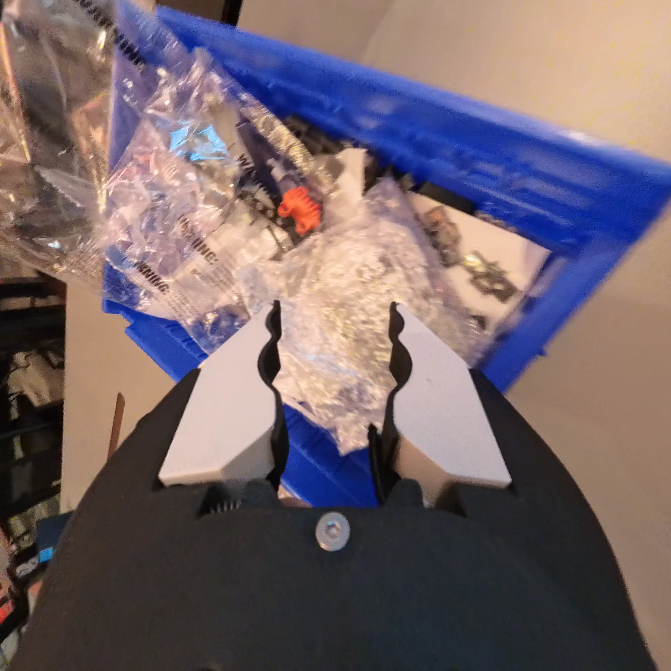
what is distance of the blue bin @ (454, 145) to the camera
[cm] About 12.1 cm.
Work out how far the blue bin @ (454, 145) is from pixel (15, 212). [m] Somewhere around 0.249 m.
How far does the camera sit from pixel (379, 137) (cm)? Somewhere near 15.4 cm.
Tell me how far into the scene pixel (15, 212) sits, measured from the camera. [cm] 17.0 cm from the camera.
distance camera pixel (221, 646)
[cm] About 3.8 cm.
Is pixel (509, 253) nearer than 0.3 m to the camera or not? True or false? True
